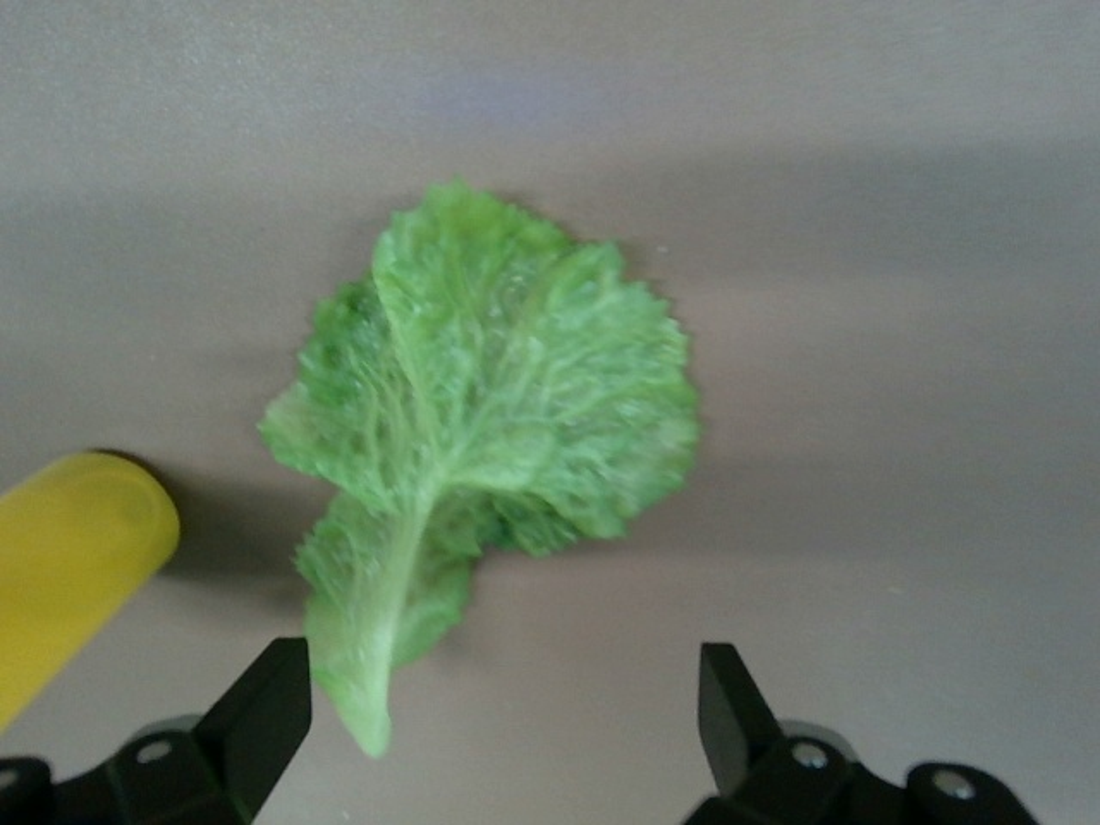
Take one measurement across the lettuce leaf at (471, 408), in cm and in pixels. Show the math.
Physical size ≈ 13.6 cm
Edges: (295, 566), (624, 272)
Size in pixels = √((624 - 295)² + (566 - 272)²) = 441 px
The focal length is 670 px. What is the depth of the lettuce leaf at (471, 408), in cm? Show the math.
Depth = focal length · physical size / size in pixels = 670 · 13.6 / 441 = 20.7 cm
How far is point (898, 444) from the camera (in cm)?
20.8
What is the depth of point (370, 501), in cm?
19.4
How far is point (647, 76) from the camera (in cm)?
16.9
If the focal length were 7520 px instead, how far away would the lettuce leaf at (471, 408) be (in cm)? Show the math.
Depth = focal length · physical size / size in pixels = 7520 · 13.6 / 441 = 231.9 cm
